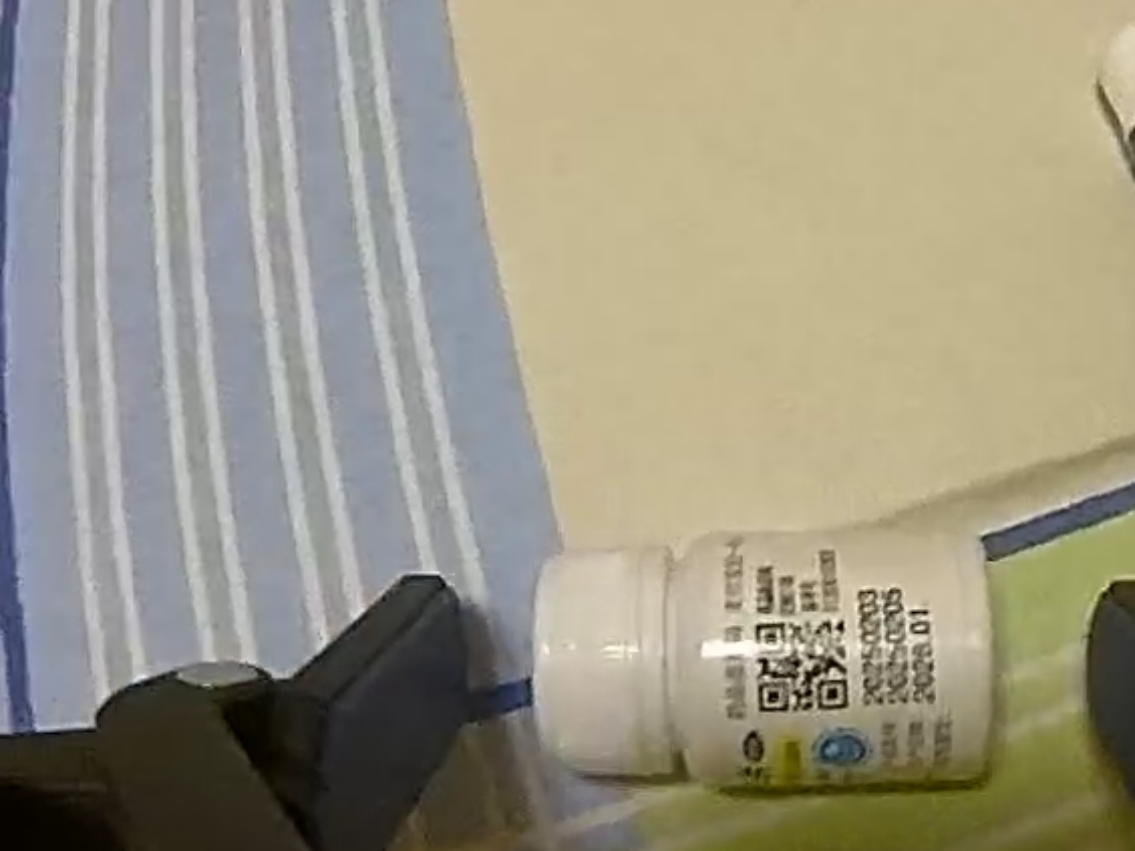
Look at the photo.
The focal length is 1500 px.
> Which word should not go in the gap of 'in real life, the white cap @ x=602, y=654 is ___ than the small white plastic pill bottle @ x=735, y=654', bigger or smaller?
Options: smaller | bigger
bigger
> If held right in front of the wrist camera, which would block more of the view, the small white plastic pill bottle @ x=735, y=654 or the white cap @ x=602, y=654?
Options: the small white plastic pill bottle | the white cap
the small white plastic pill bottle
